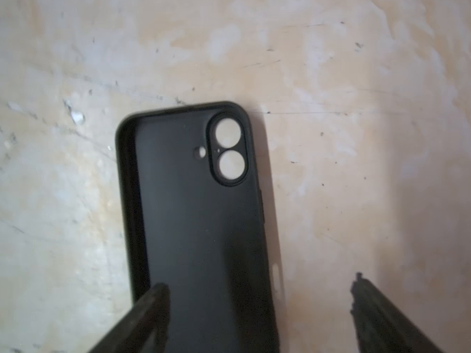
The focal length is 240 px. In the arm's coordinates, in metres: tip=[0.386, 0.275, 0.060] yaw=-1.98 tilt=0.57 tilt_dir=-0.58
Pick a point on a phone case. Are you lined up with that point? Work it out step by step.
Phone case: at (193, 215)
Where the gripper would land: (249, 268)
Offset right in the image ≈ -0.032 m
Offset up in the image ≈ 0.029 m
Image right, in the arm's axes = (cos(yaw), sin(yaw)) = (cos(-1.98), sin(-1.98)) = (-0.398, -0.917)
Image up, in the arm's axes = (-sin(yaw), cos(yaw)) = (0.917, -0.398)
Move = offset right × image right + offset up × image up = -0.032 × (-0.398, -0.917) + 0.029 × (0.917, -0.398) = (0.039, 0.018) m
Target = tip + move = (0.386, 0.275) + (0.039, 0.018) = (0.425, 0.293) m
Distance to move = √(0.039² + 0.018²) = 0.043 m
Lined up (within 0.02 m)? 0.043 ≥ 0.02, so no
